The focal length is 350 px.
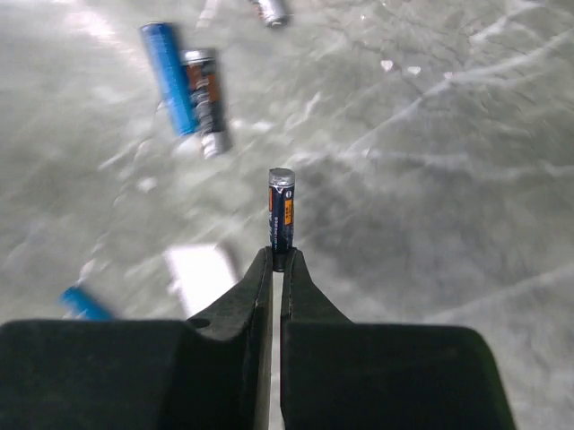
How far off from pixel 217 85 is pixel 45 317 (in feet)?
0.622

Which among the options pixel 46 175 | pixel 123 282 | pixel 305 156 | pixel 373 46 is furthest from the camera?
pixel 123 282

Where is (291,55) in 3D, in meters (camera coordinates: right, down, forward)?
(-0.001, -0.062, 0.138)

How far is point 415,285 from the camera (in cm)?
17.8

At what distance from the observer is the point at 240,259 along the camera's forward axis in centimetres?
18.3

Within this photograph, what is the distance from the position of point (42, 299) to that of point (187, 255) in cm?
10.7

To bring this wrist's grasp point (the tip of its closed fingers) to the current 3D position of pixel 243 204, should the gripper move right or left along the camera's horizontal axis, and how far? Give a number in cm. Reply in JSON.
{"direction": "left", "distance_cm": 1.9}

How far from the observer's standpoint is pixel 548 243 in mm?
159

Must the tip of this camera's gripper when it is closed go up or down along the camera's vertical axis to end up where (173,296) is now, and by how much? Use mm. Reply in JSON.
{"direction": "down", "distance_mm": 30}

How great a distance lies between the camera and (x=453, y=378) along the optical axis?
30 mm

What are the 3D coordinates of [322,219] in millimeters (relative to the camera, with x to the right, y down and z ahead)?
(14, 3, 168)

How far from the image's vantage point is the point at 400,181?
0.509 ft

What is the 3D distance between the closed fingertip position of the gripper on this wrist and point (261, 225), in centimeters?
2.9

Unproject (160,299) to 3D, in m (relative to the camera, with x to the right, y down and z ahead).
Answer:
(-0.077, 0.050, 0.203)

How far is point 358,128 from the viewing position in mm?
147

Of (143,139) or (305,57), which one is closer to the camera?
(305,57)

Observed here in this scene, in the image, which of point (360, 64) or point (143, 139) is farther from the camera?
point (143, 139)

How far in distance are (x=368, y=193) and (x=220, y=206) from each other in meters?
0.071

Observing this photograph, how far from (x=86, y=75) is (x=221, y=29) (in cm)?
6.5

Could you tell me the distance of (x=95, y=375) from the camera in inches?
1.21

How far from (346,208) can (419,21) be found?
0.262ft

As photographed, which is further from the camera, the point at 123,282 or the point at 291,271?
the point at 123,282

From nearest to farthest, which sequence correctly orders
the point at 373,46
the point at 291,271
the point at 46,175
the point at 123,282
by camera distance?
the point at 291,271 < the point at 373,46 < the point at 46,175 < the point at 123,282

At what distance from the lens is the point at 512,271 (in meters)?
0.168

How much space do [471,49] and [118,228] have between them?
0.181 m

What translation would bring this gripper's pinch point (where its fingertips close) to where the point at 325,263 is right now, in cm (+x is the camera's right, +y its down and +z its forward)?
(2.1, 0.7, 2.9)

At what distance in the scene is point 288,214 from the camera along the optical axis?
13.2 centimetres
